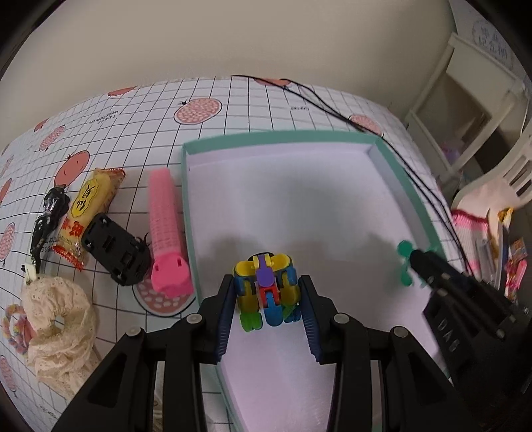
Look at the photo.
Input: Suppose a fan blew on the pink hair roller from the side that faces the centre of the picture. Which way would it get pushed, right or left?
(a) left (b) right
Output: (a) left
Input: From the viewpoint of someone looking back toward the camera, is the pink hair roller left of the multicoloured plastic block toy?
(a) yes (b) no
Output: (b) no
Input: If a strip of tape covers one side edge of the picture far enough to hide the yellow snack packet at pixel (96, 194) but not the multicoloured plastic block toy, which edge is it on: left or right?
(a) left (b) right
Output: (a) left
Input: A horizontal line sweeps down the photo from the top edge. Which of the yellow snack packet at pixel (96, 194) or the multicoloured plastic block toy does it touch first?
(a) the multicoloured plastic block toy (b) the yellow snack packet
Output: (b) the yellow snack packet
